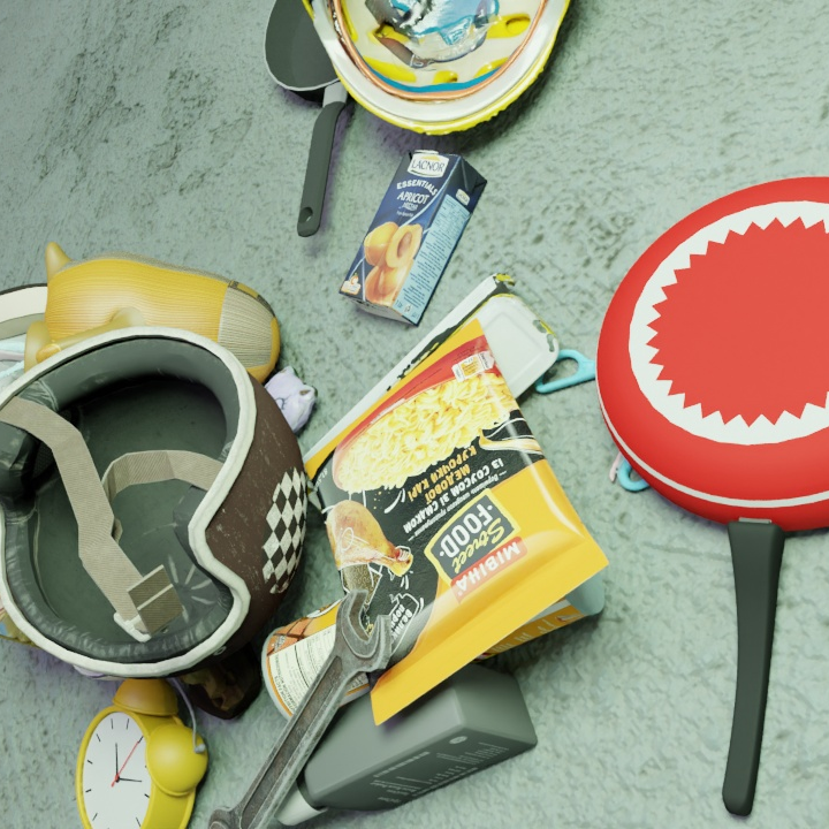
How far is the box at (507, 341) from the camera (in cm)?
75.1
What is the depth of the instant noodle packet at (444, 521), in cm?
64.3
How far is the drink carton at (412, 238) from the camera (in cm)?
82.5
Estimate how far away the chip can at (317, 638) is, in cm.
67.5
